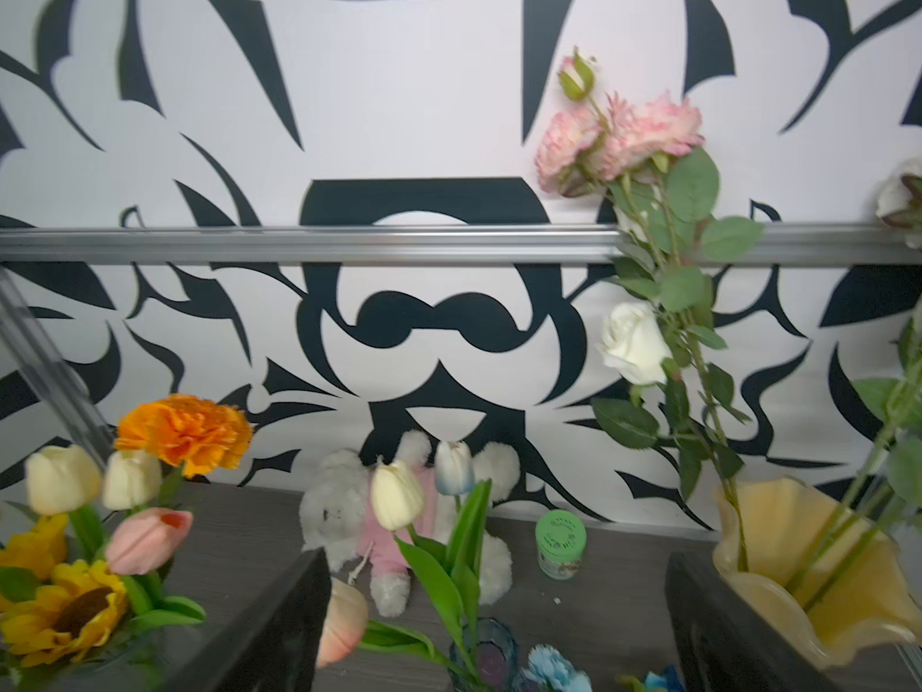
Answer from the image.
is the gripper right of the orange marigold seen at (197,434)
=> Yes.
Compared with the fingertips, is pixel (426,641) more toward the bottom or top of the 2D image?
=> Bottom.
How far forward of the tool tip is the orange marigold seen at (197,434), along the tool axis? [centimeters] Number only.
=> 16.0
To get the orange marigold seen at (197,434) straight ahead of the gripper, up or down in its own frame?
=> down
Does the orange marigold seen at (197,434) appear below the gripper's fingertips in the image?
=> No.
